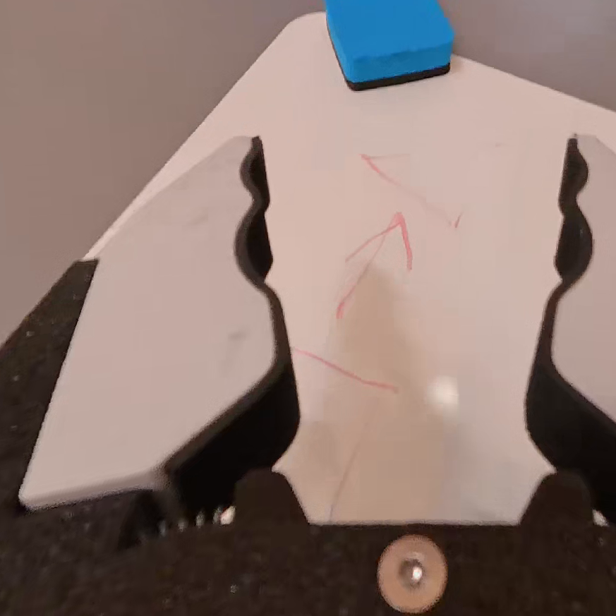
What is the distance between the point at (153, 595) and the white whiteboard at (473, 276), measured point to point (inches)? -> 6.7 inches
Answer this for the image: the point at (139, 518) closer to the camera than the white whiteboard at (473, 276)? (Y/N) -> Y
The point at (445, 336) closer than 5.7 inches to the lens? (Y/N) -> N
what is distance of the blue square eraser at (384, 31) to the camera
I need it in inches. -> 9.0 inches
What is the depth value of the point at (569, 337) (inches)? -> 2.9 inches
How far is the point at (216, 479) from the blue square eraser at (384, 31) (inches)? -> 8.3 inches
